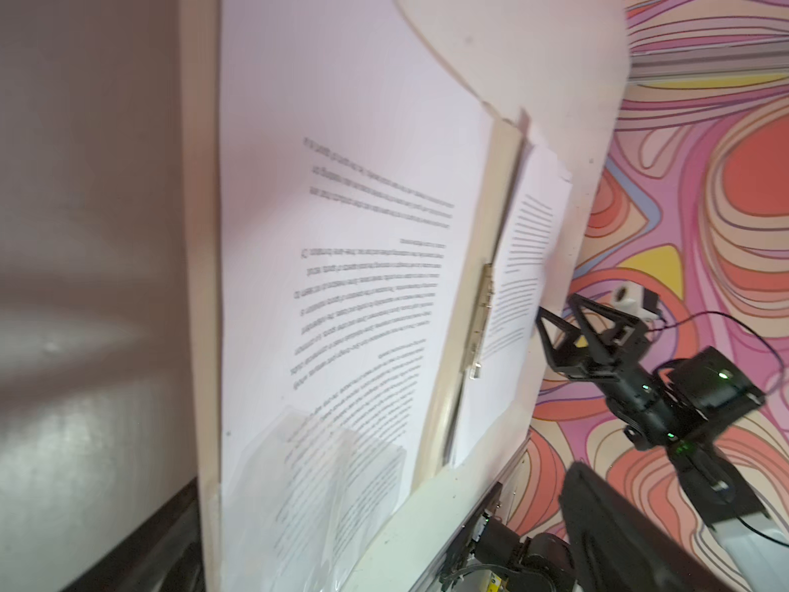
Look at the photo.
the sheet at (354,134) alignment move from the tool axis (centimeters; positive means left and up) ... (1, 8)
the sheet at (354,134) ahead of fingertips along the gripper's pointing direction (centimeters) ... 10
